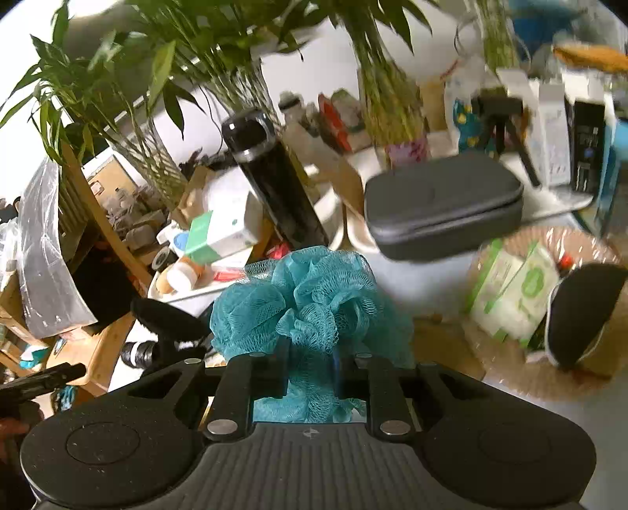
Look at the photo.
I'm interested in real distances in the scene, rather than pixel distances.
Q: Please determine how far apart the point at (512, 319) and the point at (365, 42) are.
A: 0.438 metres or so.
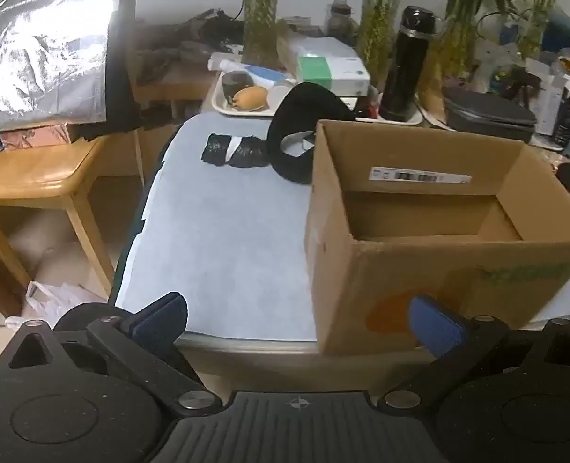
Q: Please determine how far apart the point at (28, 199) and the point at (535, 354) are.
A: 0.710 metres or so.
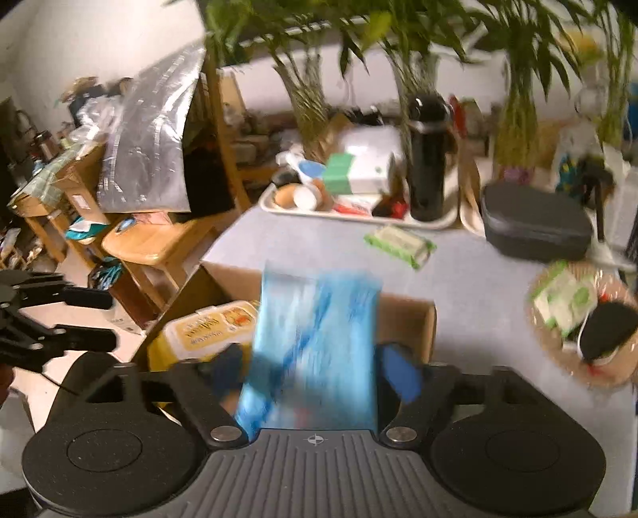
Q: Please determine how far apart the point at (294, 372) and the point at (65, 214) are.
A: 1.648 metres or so.
